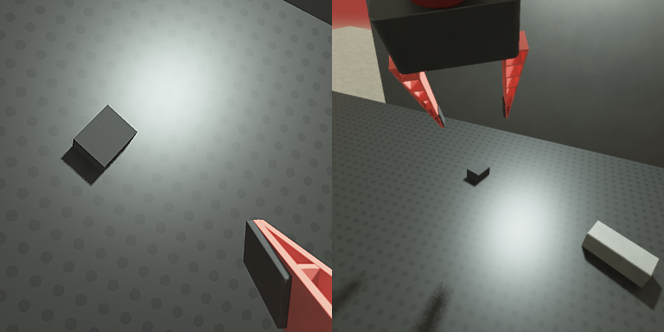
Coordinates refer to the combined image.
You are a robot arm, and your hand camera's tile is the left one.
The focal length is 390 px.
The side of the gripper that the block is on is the left.
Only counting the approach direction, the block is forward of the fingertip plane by 17.0cm.
